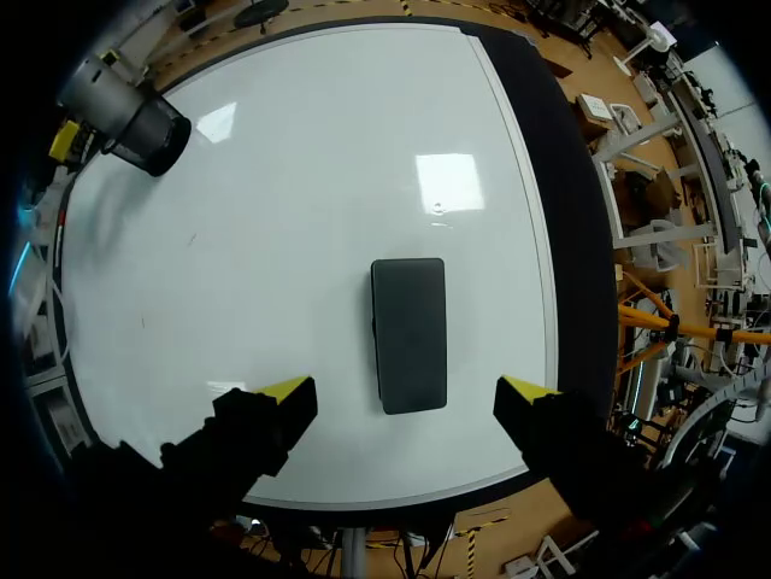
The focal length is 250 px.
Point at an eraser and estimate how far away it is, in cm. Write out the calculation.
Pixel: (408, 334)
Opposite edges: (374, 337), (446, 334)
Span in pixels = √((446 − 374)² + (337 − 334)²) = 72 px
True span ≈ 4.6 cm
Depth = focal length × true span ÷ span in pixels = 250 × 4.6 ÷ 72 = 16.0 cm
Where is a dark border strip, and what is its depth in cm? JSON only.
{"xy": [548, 205], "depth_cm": 21.8}
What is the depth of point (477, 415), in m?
0.213
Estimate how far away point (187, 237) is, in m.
0.182
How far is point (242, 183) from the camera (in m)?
0.187
